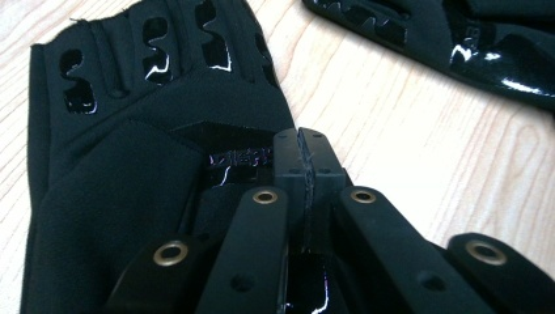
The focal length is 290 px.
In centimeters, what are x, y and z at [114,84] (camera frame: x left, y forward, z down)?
(6.3, 10.9, -2.8)

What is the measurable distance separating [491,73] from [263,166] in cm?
12.1

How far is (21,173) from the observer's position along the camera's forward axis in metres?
0.107

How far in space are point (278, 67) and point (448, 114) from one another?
8.3cm

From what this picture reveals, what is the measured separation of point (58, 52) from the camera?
0.368ft

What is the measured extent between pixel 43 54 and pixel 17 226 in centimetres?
7.1

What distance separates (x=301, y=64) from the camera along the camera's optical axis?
13.6cm

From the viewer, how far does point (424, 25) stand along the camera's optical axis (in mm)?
138

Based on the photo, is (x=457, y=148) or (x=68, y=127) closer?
(x=68, y=127)

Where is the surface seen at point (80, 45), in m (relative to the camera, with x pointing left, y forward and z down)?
(0.080, 0.114, -0.046)

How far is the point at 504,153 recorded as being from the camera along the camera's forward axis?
128 mm

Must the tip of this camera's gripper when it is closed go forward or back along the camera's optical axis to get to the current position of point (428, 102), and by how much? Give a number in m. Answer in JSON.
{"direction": "forward", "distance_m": 0.023}

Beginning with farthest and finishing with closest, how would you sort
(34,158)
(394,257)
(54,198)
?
(34,158)
(54,198)
(394,257)

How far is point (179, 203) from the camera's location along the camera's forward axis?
0.096m

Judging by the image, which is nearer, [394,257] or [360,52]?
[394,257]

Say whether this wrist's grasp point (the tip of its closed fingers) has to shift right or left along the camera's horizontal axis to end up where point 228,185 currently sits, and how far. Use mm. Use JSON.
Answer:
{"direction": "left", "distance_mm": 27}

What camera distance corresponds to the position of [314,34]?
0.144 metres

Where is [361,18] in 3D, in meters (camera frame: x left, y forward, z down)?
(-0.042, 0.141, -0.069)

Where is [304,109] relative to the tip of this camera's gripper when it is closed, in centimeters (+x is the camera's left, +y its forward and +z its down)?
(-0.2, 1.6, -2.3)

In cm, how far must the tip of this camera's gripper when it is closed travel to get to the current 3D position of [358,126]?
3.4

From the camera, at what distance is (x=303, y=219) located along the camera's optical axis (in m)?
0.085

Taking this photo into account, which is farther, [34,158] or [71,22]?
[71,22]

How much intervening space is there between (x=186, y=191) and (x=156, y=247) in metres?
0.037

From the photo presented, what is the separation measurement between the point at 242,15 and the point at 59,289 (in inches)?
4.84

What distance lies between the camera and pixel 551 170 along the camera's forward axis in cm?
12.7

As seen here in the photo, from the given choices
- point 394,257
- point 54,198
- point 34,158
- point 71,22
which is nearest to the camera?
point 394,257

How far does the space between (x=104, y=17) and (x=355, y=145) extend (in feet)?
0.420
